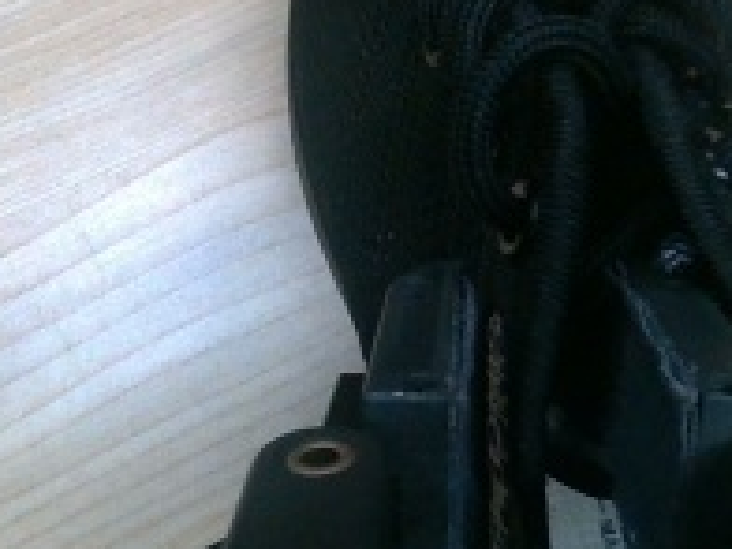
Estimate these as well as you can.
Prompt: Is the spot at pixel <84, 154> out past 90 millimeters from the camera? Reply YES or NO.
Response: YES

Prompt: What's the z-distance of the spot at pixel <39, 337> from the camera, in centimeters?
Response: 20 centimeters

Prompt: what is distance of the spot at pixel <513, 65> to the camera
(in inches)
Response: 4 inches

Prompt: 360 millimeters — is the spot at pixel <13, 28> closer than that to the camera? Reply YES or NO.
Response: YES

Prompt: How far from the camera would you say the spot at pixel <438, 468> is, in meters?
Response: 0.08 meters

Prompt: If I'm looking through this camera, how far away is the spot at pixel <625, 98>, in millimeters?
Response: 95 millimeters

